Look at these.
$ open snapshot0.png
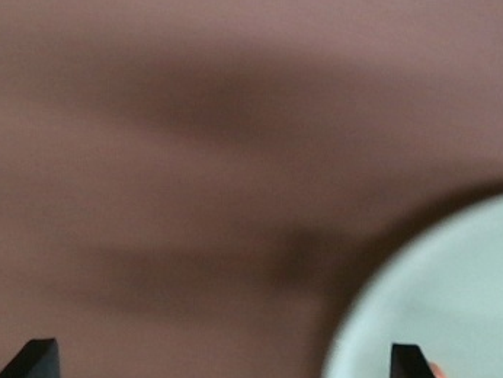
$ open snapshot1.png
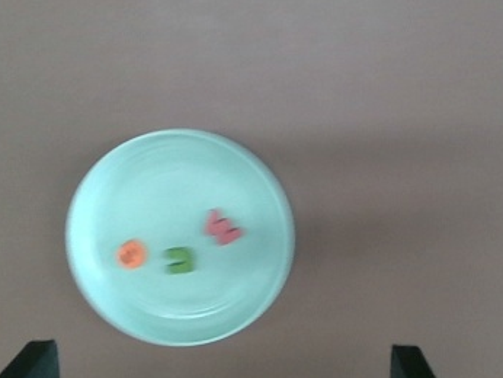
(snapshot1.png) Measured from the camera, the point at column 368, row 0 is 47.8 centimetres away.
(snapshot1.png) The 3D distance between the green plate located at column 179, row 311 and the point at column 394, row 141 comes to 25.3 centimetres.
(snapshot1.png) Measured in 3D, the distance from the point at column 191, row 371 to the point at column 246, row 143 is 22.9 centimetres.
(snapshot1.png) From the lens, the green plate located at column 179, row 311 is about 53.6 centimetres away.
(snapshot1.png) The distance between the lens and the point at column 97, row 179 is 50.3 centimetres.
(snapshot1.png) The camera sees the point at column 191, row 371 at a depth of 55.7 centimetres.
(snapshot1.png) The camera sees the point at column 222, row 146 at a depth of 49.1 centimetres.
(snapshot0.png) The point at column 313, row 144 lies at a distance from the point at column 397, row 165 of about 3.7 centimetres.
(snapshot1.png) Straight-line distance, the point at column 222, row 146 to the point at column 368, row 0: 18.0 centimetres.
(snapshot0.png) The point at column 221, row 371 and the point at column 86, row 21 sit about 16.8 centimetres from each other.
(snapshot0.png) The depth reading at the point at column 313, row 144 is 23.6 centimetres.
